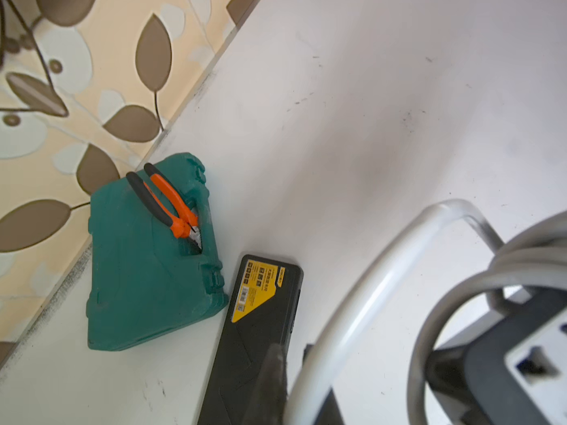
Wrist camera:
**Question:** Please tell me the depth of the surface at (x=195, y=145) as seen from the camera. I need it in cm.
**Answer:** 50.6

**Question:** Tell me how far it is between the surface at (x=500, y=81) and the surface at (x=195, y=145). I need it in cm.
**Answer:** 50.6

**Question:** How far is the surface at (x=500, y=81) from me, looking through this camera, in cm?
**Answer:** 38.9

